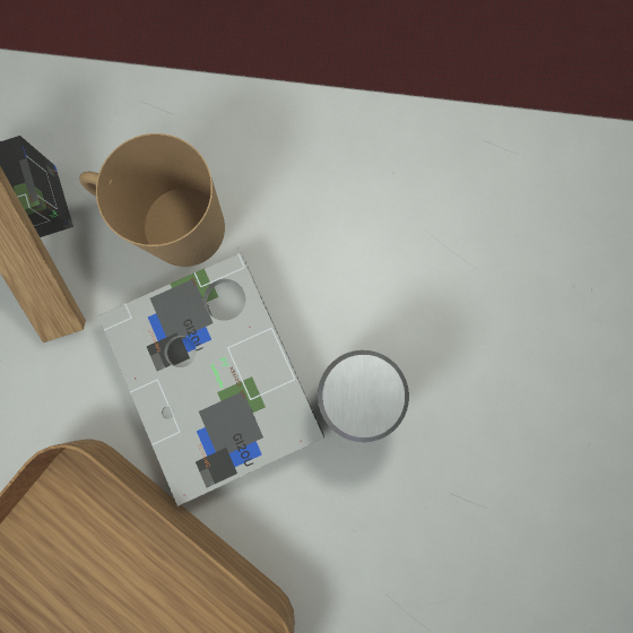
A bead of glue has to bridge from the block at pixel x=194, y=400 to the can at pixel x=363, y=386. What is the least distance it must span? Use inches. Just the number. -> 0.3
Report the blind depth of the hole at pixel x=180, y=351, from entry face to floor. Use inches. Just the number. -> 0.5
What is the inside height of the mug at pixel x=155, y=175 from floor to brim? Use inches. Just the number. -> 4.5
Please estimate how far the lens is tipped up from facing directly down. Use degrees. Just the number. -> 7
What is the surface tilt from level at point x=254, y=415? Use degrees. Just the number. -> 0
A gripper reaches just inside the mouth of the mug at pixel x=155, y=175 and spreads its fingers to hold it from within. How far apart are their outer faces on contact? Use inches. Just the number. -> 3.6
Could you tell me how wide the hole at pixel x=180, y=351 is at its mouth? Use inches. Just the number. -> 1.2
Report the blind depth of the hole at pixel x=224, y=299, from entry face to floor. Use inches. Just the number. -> 0.7
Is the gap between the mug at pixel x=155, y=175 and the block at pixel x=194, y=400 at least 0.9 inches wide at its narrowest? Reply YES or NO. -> NO
